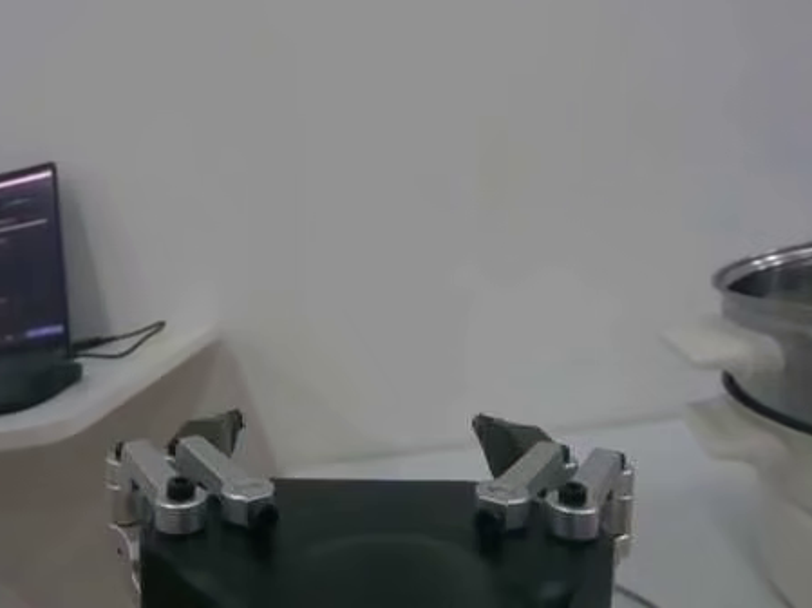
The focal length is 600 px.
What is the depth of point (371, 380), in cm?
77.2
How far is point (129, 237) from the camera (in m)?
0.810
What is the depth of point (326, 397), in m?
0.785
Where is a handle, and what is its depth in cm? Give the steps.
Location: (729, 435)
Edge pixels: (692, 404), (769, 466)
Size in the image = √((769 - 692)² + (466 - 404)²) = 99 px
Physical size ≈ 6.9 cm
Distance = focal length · physical size / size in the image = 600 · 6.9 / 99 = 41.8 cm
